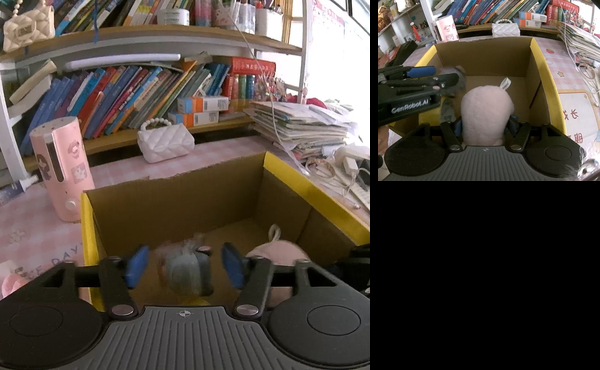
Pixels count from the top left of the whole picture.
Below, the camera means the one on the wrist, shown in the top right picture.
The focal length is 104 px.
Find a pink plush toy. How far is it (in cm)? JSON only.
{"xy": [486, 106], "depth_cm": 10.5}
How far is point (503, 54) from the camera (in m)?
0.215
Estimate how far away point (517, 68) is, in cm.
24.1
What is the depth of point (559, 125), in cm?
7.8
